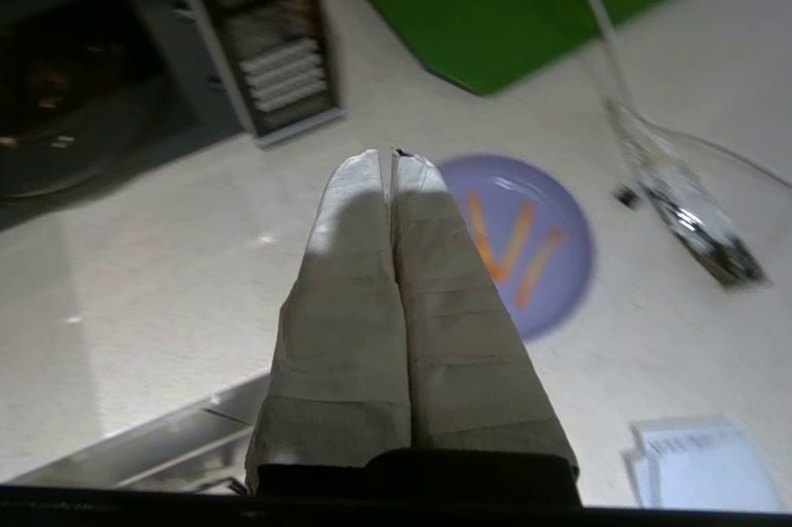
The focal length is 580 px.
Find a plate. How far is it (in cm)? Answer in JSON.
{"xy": [529, 230], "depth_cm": 58.5}
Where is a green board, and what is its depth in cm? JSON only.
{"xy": [489, 23], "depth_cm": 69.6}
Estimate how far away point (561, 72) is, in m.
0.638
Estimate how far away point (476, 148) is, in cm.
62.5
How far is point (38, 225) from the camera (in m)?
0.669
